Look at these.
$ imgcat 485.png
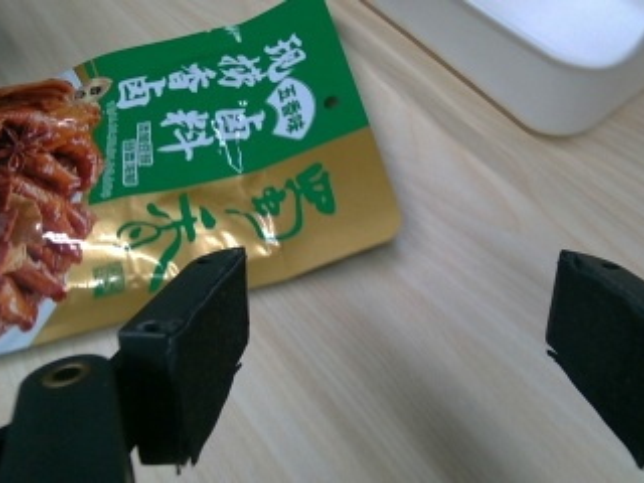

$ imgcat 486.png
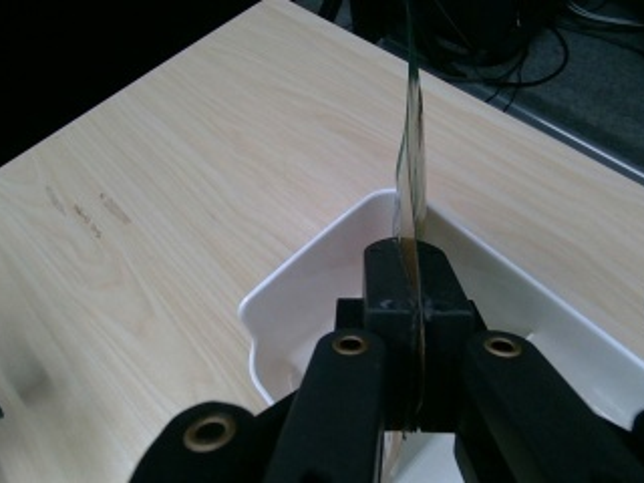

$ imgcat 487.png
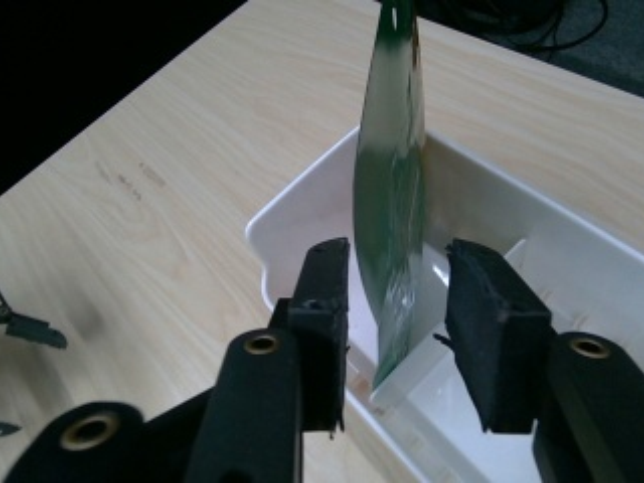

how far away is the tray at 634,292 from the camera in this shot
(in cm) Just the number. 21.0
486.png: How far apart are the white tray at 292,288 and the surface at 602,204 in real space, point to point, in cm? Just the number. 25.8
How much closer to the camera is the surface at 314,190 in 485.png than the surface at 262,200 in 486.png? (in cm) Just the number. 19.3
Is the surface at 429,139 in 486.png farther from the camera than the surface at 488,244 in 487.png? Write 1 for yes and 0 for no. 1
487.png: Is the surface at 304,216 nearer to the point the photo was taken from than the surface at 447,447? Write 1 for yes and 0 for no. 0
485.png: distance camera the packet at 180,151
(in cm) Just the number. 21.6
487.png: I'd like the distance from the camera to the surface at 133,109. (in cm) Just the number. 52.2
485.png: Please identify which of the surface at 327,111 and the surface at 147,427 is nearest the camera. surface at 147,427
